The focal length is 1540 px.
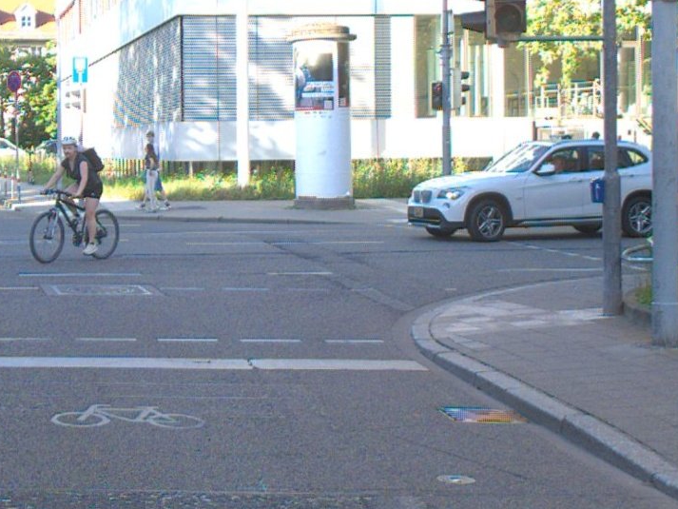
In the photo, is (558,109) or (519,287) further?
(558,109)

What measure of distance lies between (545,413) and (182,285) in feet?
25.6

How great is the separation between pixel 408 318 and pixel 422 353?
2220 mm

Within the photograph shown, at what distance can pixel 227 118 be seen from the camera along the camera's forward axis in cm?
4713

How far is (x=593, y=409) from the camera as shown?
947 centimetres

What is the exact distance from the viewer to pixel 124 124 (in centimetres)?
6158

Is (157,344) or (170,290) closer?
(157,344)

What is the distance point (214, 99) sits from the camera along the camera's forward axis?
4697cm

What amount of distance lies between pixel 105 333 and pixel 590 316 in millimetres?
4247

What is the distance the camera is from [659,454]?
8245mm

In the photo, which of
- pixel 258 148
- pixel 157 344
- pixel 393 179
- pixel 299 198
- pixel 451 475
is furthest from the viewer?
pixel 258 148

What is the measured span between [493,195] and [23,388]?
16.0 metres

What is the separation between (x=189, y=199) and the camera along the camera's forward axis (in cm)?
4017

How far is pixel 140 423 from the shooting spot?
8768 millimetres

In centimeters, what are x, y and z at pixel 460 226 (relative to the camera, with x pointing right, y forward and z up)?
(202, 2624, 45)

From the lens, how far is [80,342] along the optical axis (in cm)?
1228

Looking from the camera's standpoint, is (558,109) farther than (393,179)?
Yes

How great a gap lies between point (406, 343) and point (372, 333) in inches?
22.9

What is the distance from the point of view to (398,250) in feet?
73.2

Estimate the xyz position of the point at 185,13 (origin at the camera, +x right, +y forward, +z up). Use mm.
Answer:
(-4637, 46442, 7000)

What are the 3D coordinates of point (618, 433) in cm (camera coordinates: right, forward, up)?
(151, 872, -92)

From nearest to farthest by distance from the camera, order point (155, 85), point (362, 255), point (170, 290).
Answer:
point (170, 290), point (362, 255), point (155, 85)

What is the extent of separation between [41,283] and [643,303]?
687 centimetres
